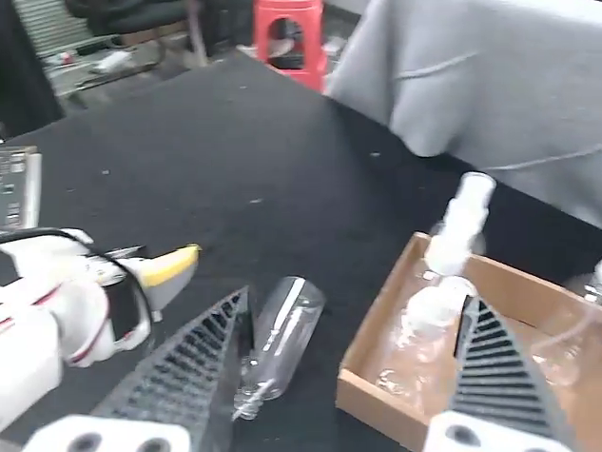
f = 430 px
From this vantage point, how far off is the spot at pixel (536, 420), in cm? It's 7.9 cm away.
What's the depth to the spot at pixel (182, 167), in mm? The depth is 496 mm.
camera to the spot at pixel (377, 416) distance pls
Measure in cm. The depth is 28.7 cm.
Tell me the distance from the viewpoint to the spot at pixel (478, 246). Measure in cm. Looks like 38.6 cm.
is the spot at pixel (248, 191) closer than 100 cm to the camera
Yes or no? yes
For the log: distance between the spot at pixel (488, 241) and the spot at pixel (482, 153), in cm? Close to 13.2 cm.
